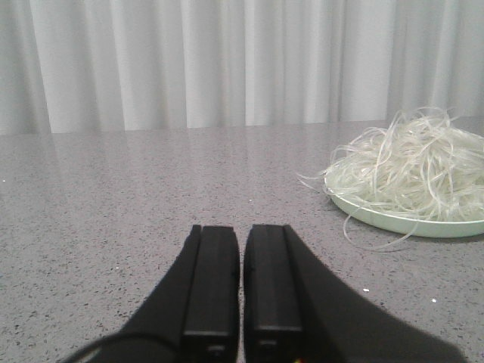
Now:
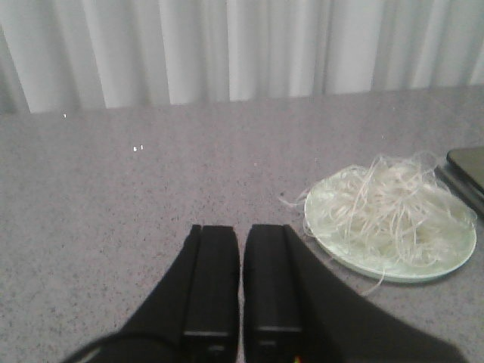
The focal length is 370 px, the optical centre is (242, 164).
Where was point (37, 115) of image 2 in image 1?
[57, 135]
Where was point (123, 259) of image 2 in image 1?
[127, 218]
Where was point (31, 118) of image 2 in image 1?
[50, 137]
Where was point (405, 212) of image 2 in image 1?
[436, 157]
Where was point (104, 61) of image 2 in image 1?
[127, 84]
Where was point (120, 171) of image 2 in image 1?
[132, 164]
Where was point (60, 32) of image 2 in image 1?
[89, 57]
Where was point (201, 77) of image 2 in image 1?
[218, 102]
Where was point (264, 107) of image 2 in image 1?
[279, 128]
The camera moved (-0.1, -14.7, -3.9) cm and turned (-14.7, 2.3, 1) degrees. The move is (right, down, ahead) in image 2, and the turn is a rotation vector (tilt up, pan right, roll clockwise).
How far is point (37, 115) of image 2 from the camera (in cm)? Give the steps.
In image 1: (57, 135)
Lens distortion: small
Corrected for the turn = (57, 135) rotated by (14.7, -2.3, -1) degrees = (26, 37)
Disparity in y = 37 - 115 = -78 px
Pixels from centre = 37 - 164 = -127 px
Depth = (focal length * move down - pixels from centre * move ahead) / disparity = (370 * (-14.7) - (-127) * (-3.9)) / (-78) = (-5439 - 495.3) / (-78) = -5934.3 / (-78) = 76.1 cm
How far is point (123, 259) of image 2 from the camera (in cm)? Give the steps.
In image 1: (127, 218)
Lens distortion: small
Corrected for the turn = (127, 218) rotated by (14.7, -2.3, -1) degrees = (111, 125)
Disparity in y = 125 - 259 = -134 px
Pixels from centre = 125 - 164 = -39 px
Depth = (focal length * move down - pixels from centre * move ahead) / disparity = (370 * (-14.7) - (-39) * (-3.9)) / (-134) = (-5439 - 152.1) / (-134) = -5591.1 / (-134) = 41.7 cm
